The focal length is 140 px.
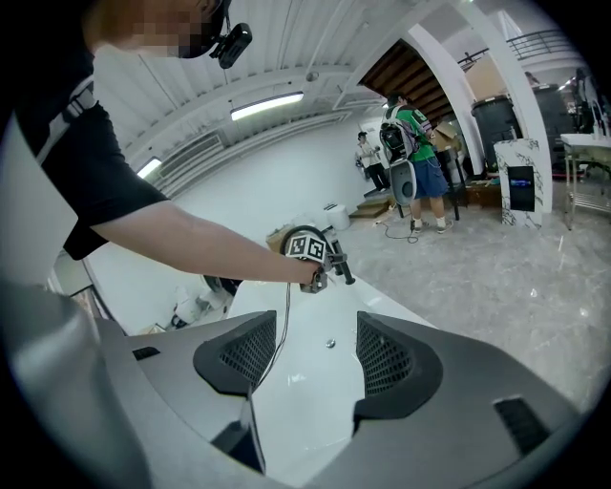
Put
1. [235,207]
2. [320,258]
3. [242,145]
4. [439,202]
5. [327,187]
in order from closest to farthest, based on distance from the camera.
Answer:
[320,258], [439,202], [242,145], [235,207], [327,187]

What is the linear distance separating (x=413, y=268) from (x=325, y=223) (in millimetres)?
2580

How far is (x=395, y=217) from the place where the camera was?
2349mm

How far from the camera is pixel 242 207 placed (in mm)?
2891

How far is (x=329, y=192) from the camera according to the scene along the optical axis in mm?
3467

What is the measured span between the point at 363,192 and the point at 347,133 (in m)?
1.724

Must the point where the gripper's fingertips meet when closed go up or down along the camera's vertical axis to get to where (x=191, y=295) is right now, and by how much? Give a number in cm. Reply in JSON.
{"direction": "down", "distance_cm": 107.0}

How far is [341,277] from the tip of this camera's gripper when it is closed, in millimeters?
553

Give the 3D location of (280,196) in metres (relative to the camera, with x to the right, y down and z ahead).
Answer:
(-0.756, -1.072, 3.109)

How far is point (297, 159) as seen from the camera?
10.129 ft

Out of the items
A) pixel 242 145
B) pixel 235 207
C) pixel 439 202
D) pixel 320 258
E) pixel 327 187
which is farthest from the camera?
pixel 327 187

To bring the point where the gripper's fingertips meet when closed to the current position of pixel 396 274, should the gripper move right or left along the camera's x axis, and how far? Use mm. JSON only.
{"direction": "right", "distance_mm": 783}

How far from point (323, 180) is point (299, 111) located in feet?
5.673

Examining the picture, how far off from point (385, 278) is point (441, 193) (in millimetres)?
1070

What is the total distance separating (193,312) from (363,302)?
3.660 metres

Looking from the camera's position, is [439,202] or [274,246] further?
[274,246]

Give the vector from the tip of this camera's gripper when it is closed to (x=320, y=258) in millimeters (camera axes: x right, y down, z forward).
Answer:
(25, -14, 283)

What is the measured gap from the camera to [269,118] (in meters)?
2.406

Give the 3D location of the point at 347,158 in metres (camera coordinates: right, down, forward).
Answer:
(0.906, -2.288, 3.464)

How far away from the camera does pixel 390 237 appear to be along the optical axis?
1.859m

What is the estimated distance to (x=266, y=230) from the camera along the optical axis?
313.5 centimetres

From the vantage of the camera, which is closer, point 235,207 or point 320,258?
point 320,258

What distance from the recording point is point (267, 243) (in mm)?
2659

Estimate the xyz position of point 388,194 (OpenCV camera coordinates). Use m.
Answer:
(1.715, -1.148, 3.035)

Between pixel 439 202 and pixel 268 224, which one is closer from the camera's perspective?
pixel 439 202

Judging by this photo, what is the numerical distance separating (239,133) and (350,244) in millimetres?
3180

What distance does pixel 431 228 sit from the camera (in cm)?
150.7
